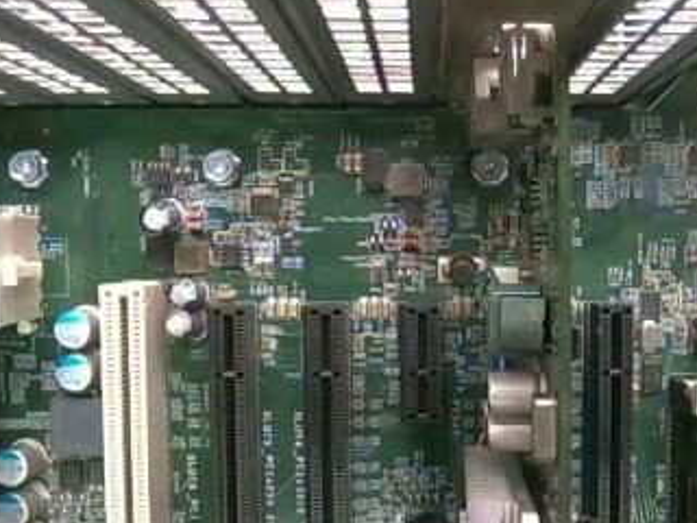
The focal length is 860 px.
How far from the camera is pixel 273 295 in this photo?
0.625 ft

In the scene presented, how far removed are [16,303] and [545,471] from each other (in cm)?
11.4

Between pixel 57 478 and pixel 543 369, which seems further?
pixel 57 478

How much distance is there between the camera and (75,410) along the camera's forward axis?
190mm

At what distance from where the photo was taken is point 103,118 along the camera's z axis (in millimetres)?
193

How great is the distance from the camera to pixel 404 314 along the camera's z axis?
0.604 feet

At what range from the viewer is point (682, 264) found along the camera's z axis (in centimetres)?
18.2

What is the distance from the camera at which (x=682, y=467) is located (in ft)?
0.581

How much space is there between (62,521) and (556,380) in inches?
4.88

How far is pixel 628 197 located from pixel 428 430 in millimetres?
68

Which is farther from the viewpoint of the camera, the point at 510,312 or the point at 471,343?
the point at 471,343

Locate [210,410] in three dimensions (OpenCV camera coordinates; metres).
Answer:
(-0.030, 0.033, 0.191)

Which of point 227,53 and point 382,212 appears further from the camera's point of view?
point 382,212

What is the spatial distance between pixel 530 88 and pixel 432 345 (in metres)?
0.073

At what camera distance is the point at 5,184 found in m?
0.195

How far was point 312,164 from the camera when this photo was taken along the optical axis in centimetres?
19.0

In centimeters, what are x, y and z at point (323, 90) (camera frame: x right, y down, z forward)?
(-0.5, -3.4, 17.3)

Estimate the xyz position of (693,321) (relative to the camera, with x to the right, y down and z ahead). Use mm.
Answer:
(76, 13, 182)

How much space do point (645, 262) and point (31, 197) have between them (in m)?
0.134

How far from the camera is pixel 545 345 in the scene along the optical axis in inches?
5.06

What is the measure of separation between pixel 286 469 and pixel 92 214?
70 mm
